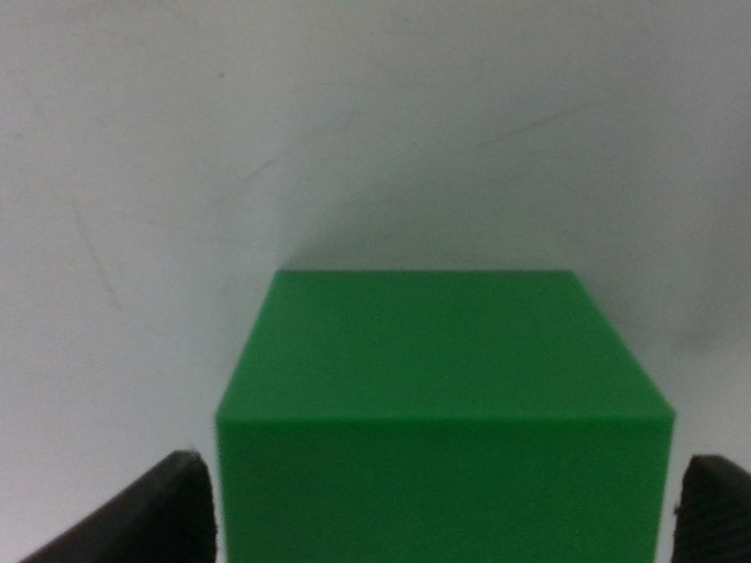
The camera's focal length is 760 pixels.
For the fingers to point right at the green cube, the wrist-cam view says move up.
